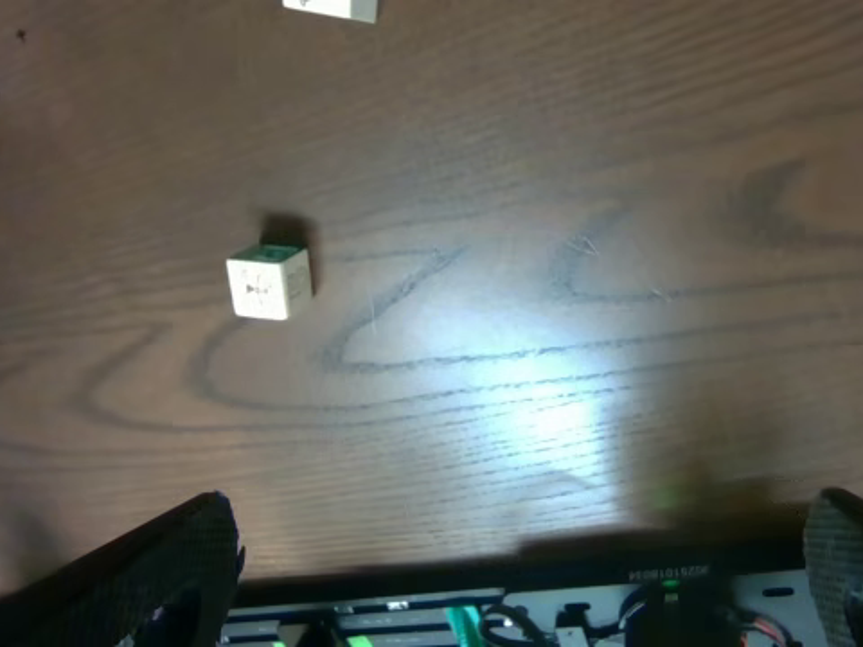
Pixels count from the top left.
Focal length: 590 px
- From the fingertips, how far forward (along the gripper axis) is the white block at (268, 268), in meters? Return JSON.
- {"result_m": 0.198}
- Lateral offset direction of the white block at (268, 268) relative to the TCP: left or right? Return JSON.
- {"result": "left"}
